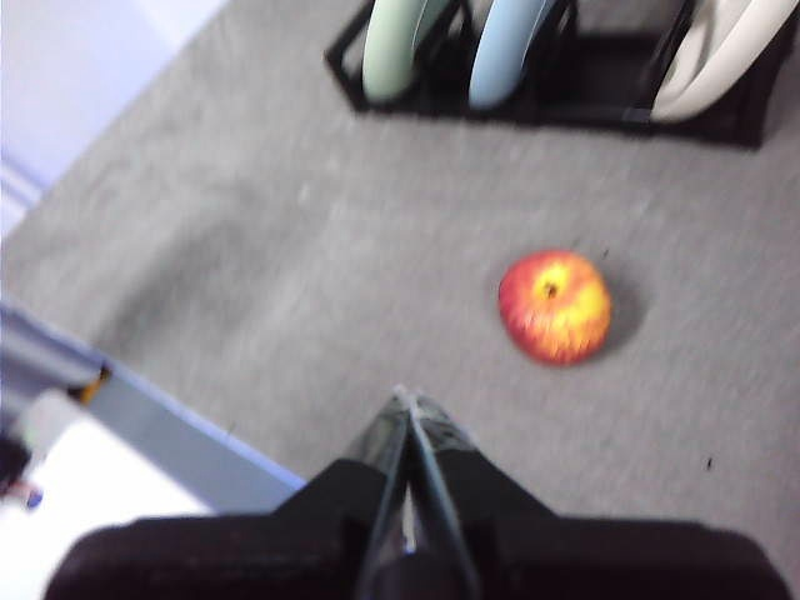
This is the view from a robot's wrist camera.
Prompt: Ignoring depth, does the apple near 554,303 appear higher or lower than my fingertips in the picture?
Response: Higher.

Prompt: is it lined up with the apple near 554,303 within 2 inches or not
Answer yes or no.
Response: No.

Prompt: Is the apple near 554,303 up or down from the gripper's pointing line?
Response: Down.

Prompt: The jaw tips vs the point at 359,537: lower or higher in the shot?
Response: Higher.

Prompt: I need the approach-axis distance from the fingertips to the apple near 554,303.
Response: 20.8 centimetres.

